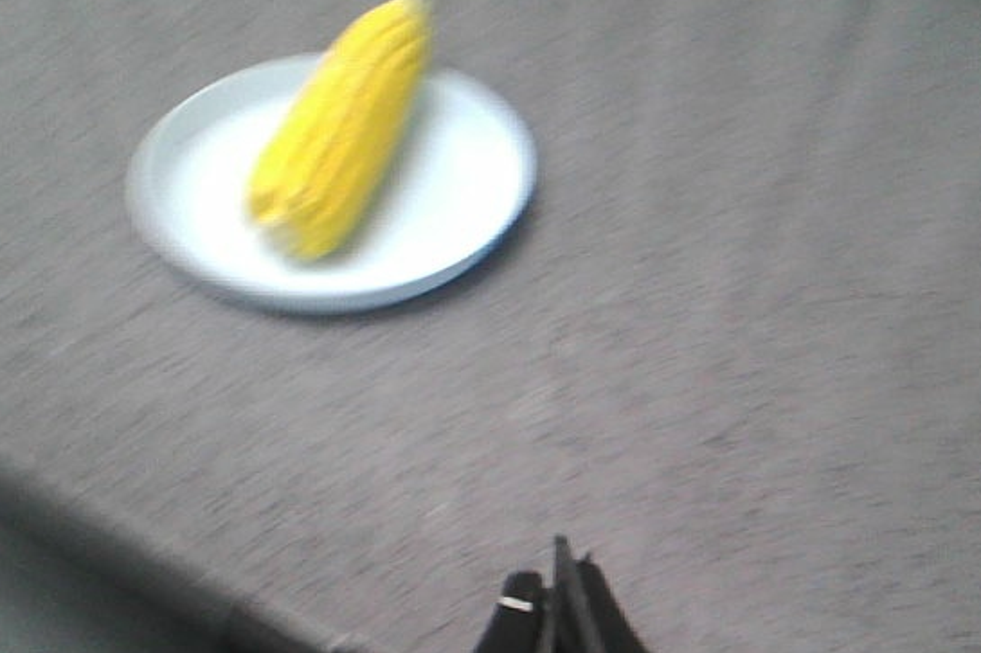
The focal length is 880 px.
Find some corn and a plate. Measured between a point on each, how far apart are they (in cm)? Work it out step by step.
Corn: pixel (321, 168), depth ≈ 39.0 cm
Plate: pixel (461, 180), depth ≈ 45.7 cm
Offset in the image plane ≈ 5.7 cm
Depth offset = 45.7 − 39.0 = 6.7 cm
Distance = √(offset in the image plane² + depth offset²) = √(5.7² + 6.7²) = 8.8 cm
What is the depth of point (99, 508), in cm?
32.3
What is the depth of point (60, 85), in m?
0.481
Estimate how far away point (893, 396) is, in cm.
39.6
